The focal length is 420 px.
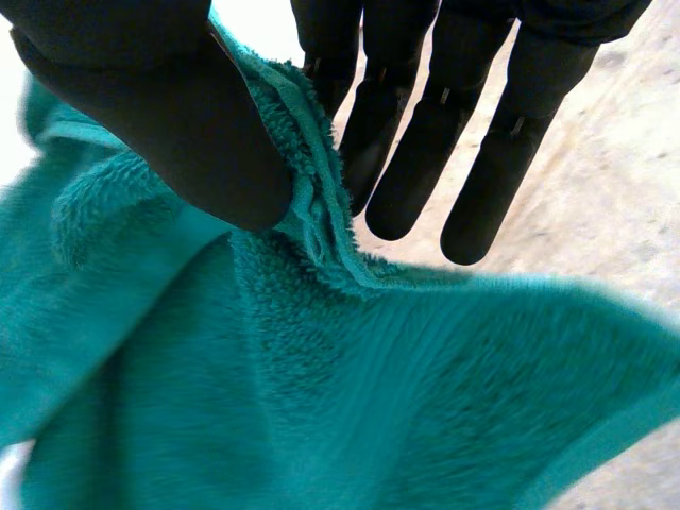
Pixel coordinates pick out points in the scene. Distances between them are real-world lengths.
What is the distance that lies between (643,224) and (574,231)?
8.6 centimetres

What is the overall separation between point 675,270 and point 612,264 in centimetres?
6.9

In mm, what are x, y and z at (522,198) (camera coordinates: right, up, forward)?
(295, 85, 661)

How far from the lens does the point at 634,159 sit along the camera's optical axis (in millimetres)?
626

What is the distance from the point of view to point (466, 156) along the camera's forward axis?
73.7cm

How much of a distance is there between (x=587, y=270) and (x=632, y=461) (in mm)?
237

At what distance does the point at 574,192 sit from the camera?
2.082 ft

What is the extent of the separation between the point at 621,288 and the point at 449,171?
0.32 metres

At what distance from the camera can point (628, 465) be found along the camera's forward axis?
0.46 meters

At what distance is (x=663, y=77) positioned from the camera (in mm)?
675

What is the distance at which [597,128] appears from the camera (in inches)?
26.49

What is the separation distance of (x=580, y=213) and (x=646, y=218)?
0.08 meters

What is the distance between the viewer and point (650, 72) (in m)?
0.69

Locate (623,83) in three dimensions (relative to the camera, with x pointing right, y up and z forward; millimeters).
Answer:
(481, 282, 695)

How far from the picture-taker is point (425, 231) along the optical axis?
69.2cm

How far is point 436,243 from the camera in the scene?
26.51 inches

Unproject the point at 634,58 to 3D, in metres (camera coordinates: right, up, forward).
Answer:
(0.511, 0.330, 0.710)
